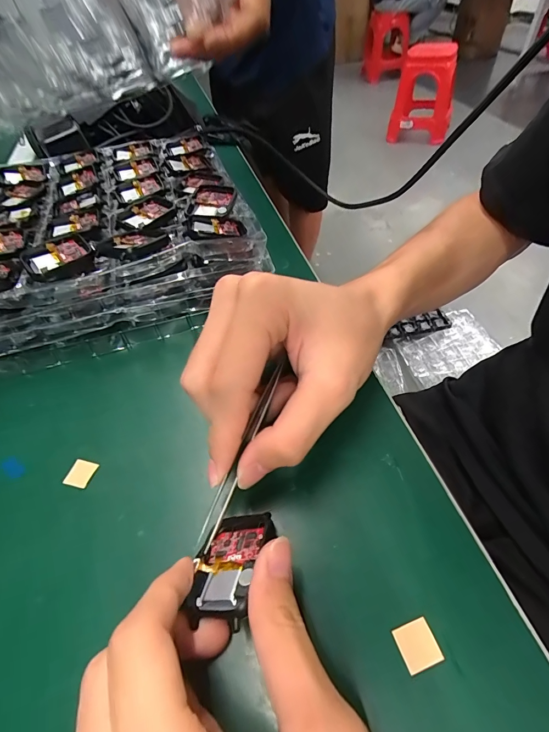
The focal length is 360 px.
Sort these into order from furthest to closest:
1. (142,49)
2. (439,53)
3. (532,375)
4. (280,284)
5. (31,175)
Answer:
(439,53), (31,175), (532,375), (142,49), (280,284)

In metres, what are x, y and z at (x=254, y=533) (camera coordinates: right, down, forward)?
(-0.009, 0.078, 0.169)

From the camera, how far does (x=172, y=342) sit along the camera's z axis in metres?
0.29

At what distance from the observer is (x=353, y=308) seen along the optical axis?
199 millimetres

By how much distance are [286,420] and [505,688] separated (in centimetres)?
13.3

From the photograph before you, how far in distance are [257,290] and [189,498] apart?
0.12 metres

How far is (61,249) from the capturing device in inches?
10.35

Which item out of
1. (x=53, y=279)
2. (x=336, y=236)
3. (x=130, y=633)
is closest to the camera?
(x=130, y=633)

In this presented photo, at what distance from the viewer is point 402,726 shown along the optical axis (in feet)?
0.45

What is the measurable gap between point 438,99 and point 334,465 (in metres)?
2.41

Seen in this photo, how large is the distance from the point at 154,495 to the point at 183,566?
2.07 inches

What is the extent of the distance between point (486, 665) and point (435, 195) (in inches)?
79.75

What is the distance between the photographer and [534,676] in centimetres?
14.0

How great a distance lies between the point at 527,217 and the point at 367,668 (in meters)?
0.38

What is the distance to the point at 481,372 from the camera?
1.483ft

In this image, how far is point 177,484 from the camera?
205 millimetres

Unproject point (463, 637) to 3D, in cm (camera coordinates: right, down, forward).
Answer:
(7.9, 11.3, 15.0)

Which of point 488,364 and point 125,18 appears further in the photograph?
point 488,364

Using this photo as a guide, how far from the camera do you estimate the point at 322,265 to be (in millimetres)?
1538

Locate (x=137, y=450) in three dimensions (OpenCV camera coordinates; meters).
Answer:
(-0.084, 0.052, 0.223)

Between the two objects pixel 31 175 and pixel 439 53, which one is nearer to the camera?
pixel 31 175

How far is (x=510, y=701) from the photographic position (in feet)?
0.45

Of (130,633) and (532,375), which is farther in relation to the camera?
(532,375)
